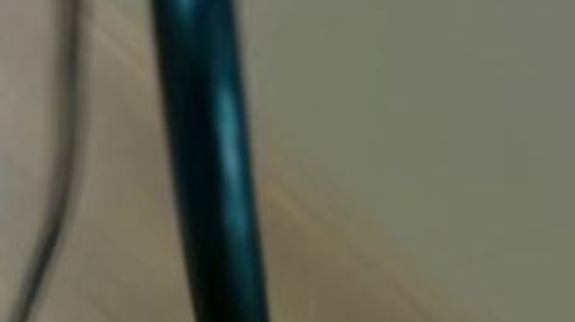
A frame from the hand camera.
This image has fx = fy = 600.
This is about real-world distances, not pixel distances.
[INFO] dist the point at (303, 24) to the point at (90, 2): 0.184 meters
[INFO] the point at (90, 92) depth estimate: 0.444 meters
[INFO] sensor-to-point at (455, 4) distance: 0.409 meters
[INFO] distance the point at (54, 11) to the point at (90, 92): 0.081 meters
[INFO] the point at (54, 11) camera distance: 0.471 meters
